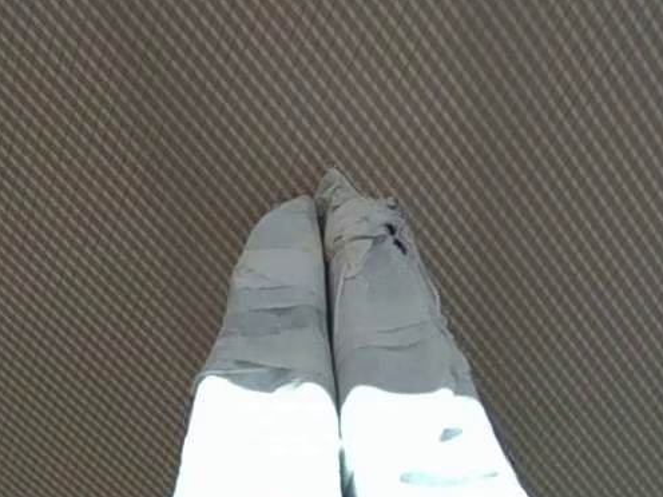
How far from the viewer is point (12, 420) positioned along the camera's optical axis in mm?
201

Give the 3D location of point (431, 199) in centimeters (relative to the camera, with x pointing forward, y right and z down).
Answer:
(18.0, 2.0, -1.0)

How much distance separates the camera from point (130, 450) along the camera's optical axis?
205 millimetres

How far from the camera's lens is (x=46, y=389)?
0.198 metres

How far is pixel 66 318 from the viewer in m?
0.191

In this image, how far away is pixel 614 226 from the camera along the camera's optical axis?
0.190 meters

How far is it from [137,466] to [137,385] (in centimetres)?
2.3

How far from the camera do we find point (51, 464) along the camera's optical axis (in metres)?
0.206

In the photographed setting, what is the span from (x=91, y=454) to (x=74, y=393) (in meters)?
0.018

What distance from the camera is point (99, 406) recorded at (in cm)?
20.0

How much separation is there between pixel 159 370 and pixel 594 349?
10.0cm

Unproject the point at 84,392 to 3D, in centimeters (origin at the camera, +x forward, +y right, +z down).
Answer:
(19.8, -5.9, 3.4)

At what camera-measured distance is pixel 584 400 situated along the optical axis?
0.206 meters

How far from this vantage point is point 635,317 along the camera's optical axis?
0.651ft

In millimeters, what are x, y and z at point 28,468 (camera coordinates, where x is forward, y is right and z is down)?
(206, -76, 55)

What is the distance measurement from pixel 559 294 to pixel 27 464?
0.437ft
